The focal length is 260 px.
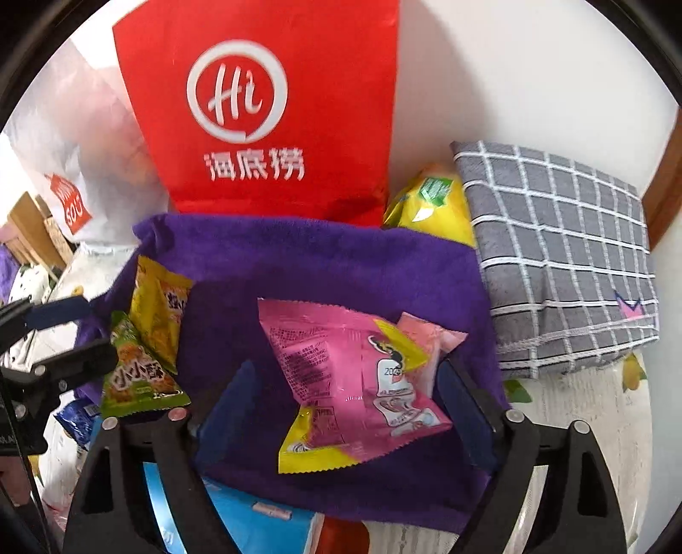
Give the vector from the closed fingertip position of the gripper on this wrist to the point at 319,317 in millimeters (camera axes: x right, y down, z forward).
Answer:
(-16, -22, 14)

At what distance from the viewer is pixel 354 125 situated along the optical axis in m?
0.153

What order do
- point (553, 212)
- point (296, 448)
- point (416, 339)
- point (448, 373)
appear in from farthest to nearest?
1. point (553, 212)
2. point (416, 339)
3. point (296, 448)
4. point (448, 373)

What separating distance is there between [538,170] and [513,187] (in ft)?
0.159

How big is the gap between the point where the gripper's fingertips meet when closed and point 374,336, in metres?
0.020

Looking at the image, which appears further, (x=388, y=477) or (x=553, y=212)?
(x=553, y=212)

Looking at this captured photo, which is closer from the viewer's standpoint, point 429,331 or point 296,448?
point 296,448

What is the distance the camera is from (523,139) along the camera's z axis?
21.8 cm

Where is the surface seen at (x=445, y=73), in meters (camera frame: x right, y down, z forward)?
(0.100, -0.220, 0.184)

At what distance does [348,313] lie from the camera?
0.146 metres

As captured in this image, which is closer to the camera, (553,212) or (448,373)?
(448,373)

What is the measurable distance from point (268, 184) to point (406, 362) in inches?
6.91

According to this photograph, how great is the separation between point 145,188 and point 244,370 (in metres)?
0.263

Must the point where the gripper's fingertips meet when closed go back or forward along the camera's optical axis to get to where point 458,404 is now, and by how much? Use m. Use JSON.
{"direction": "back", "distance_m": 0.042}

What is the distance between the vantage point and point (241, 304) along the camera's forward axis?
0.211 meters

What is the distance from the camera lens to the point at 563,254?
19.0 centimetres

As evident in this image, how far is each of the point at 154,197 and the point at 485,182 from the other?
0.353 meters

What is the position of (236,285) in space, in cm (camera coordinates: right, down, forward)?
(-9.8, -0.5, 22.1)

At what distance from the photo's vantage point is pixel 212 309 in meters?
0.208

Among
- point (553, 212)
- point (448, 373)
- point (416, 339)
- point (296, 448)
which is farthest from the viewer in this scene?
point (553, 212)

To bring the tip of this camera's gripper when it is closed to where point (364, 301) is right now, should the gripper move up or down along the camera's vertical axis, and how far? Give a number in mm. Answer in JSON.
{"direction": "up", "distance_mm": 28}

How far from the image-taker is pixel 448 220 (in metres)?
0.215

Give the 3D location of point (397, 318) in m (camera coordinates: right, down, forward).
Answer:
(0.040, 0.022, 0.201)

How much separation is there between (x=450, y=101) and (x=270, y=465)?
0.358 m

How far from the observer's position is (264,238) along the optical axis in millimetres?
233

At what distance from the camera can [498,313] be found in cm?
17.1

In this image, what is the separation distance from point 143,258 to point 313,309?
0.464 ft
